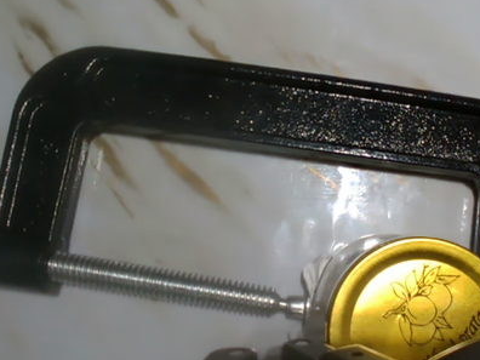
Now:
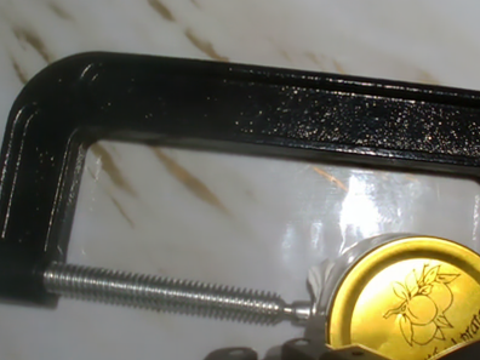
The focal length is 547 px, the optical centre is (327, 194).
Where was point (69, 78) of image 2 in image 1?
[74, 72]
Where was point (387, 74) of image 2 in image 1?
[383, 78]
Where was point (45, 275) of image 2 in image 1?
[49, 264]
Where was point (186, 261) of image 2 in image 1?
[185, 253]
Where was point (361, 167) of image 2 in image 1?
[355, 168]
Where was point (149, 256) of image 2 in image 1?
[149, 247]
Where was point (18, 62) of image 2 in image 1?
[23, 51]
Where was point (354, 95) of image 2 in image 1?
[351, 97]
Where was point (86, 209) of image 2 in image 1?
[89, 200]
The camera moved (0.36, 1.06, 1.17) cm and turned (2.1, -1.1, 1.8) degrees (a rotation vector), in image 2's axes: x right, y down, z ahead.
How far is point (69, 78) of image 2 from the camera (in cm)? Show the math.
Same point in image 1: (74, 72)
Lens distortion: small
Without the rotation = (74, 72) rotated by (-2.1, 1.1, -1.8) degrees = (85, 102)
Shift in y = 102 - 78 = 24 px
Pixels from centre = 102 - 194 = -92 px
Depth = (focal length * move down - pixels from centre * move ahead) / shift = (547 * 1.06 - (-92) * 1.17) / 24 = (579.82 - (-107.64)) / 24 = 687.46 / 24 = 28.6 cm
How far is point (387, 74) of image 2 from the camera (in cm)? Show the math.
Same point in image 1: (383, 78)
Lens distortion: small
Without the rotation = (383, 78) rotated by (-2.1, 1.1, -1.8) degrees = (390, 97)
Shift in y = 97 - 74 = 23 px
Pixels from centre = 97 - 194 = -97 px
Depth = (focal length * move down - pixels from centre * move ahead) / shift = (547 * 1.06 - (-97) * 1.17) / 23 = (579.82 - (-113.49)) / 23 = 693.31 / 23 = 30.1 cm
